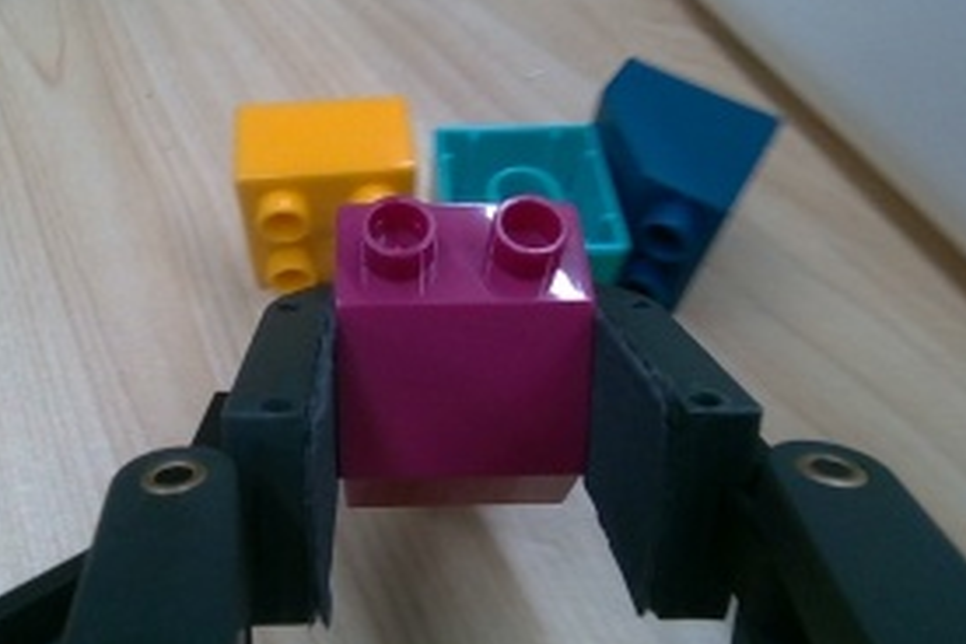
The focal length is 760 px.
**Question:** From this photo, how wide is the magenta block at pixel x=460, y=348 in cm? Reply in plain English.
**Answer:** I'd say 3 cm.

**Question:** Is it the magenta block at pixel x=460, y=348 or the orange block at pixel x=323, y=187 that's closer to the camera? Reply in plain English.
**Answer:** The magenta block, I think.

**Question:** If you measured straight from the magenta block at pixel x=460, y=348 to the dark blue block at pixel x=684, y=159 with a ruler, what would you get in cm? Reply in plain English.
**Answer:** My estimate is 7 cm.

